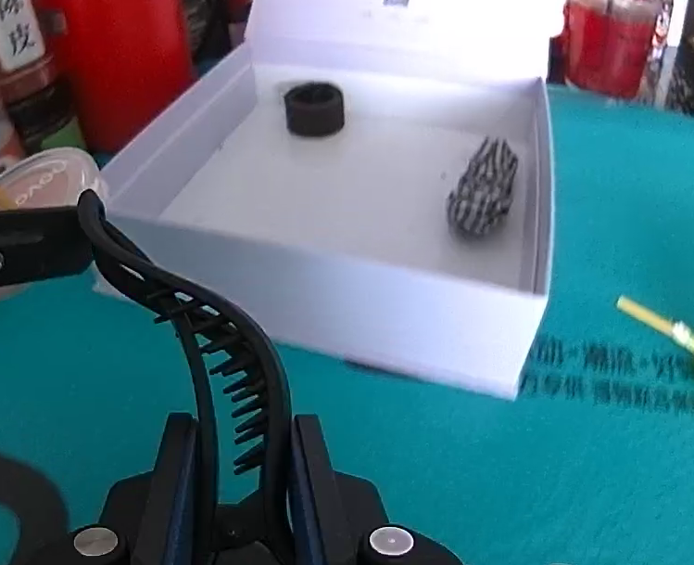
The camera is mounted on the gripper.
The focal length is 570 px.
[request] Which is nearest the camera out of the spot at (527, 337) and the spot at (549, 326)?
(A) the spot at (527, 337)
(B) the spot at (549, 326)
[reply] (A)
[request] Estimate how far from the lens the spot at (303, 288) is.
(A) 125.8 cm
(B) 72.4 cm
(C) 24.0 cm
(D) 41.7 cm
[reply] (C)
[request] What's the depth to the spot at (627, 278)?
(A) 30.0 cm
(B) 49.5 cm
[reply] (A)
